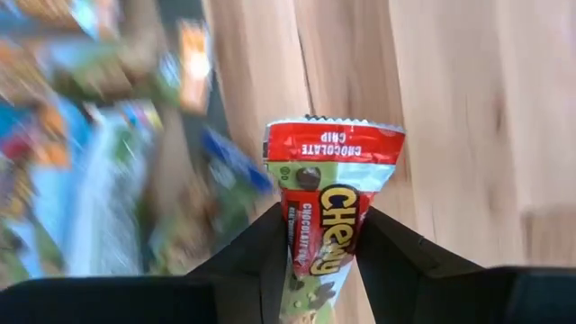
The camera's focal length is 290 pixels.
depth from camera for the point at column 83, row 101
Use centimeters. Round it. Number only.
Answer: 15
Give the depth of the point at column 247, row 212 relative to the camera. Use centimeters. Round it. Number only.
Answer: 15
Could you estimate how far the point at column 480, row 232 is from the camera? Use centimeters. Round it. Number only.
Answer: 13
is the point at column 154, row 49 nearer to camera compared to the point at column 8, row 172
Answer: yes
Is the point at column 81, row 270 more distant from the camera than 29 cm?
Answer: no
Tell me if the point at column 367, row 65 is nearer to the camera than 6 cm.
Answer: no
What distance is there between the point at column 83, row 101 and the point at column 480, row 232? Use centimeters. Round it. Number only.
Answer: 20
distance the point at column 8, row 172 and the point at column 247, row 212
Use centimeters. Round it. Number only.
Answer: 14
